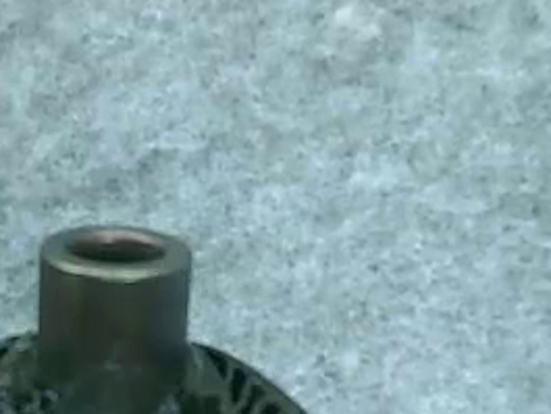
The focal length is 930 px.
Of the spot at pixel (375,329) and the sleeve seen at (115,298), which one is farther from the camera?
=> The spot at pixel (375,329).
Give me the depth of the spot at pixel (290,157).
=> ~0.166 meters.
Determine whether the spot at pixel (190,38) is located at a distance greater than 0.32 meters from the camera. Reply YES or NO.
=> NO.
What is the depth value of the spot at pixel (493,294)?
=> ~0.158 meters.
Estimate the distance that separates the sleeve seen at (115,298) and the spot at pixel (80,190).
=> ~0.071 meters.
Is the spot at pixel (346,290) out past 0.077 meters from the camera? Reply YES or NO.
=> YES.
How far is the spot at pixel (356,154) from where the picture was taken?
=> ~0.165 meters.
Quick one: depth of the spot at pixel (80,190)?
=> ~0.168 meters.
